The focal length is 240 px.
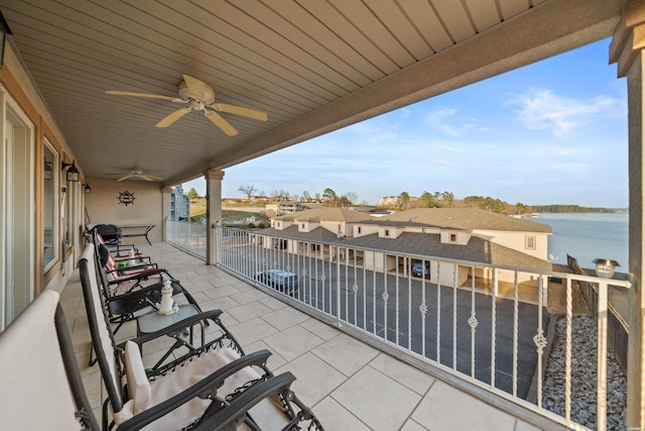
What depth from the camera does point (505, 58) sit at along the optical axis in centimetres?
172

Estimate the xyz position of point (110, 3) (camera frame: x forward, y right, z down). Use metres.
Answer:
(1.53, -1.34, -1.34)

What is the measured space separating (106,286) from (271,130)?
284 cm

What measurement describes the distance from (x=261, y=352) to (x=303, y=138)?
9.55 feet

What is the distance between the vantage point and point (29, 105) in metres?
2.38

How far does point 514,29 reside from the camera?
1674 mm

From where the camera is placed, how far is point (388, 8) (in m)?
1.59

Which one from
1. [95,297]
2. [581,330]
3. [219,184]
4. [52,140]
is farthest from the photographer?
[581,330]

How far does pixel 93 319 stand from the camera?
3.67 feet

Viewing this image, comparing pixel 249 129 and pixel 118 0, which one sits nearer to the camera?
pixel 118 0

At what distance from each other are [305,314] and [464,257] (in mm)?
11830

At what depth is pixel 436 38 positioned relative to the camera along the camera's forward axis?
185 centimetres

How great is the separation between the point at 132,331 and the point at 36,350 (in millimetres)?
2977

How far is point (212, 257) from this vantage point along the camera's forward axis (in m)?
5.63

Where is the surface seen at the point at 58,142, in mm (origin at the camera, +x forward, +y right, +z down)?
(3891, -4232, -1165)

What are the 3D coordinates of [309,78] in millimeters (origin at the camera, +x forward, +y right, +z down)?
(2406, -125, -1361)

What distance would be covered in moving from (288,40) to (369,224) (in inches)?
590

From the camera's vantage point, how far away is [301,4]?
1565 millimetres

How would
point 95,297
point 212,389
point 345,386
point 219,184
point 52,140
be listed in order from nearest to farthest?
point 212,389 → point 95,297 → point 345,386 → point 52,140 → point 219,184

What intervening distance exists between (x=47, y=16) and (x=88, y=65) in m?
0.60

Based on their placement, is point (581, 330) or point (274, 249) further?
point (581, 330)

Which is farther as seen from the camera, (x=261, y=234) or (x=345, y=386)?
(x=261, y=234)

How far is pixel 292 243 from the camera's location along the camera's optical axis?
3842 millimetres
